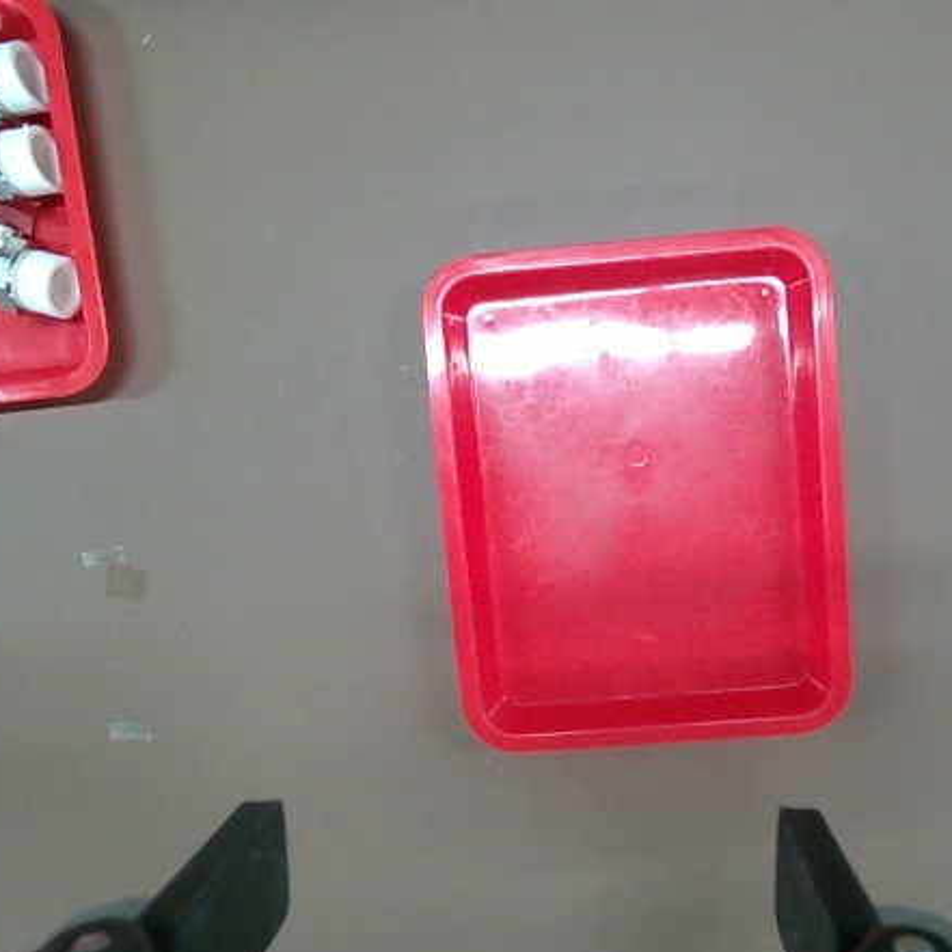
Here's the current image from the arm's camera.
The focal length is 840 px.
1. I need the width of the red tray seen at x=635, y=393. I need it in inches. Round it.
About 10 inches
